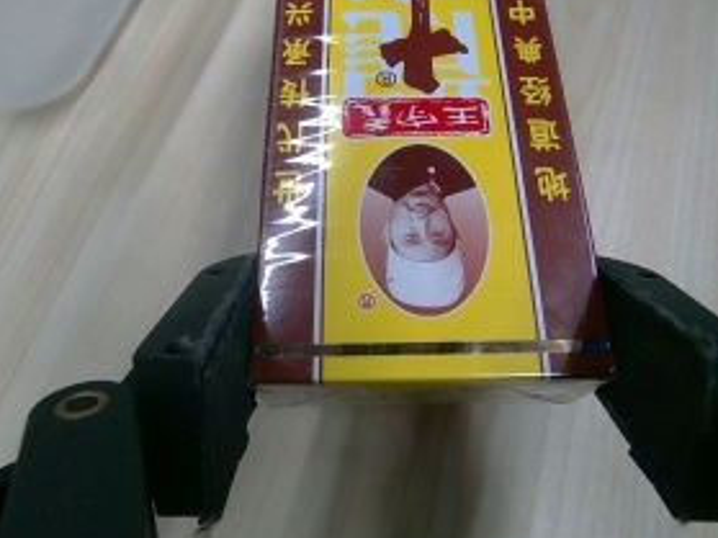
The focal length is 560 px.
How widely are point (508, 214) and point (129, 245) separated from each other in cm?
10.8

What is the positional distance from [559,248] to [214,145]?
0.113 meters

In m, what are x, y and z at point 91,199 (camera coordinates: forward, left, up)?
(0.157, 0.074, 0.019)

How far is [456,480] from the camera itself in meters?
0.133

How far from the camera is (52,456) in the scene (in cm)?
5.6

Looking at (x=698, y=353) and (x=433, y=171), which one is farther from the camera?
(x=433, y=171)

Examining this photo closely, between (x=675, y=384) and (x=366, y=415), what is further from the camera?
(x=366, y=415)

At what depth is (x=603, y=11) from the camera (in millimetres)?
186

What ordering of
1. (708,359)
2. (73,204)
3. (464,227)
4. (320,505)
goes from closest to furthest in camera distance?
(708,359), (464,227), (320,505), (73,204)

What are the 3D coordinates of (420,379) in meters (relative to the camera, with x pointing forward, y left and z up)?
(0.078, -0.009, -0.015)

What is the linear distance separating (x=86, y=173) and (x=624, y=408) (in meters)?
0.149

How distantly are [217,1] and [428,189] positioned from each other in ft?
0.443

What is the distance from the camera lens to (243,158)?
0.163 metres

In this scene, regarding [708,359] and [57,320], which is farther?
[57,320]

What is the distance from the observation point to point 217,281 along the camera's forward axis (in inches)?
3.25

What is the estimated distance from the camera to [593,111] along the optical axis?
17.1cm

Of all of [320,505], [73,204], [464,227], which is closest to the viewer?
[464,227]

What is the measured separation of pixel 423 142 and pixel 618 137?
10.5 centimetres

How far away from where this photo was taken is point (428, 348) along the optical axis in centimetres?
7.9

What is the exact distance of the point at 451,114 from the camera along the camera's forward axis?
0.093m

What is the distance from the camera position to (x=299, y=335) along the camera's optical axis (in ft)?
0.265

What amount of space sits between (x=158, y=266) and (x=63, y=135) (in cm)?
5.2

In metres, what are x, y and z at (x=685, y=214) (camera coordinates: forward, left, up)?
(0.158, -0.095, 0.016)
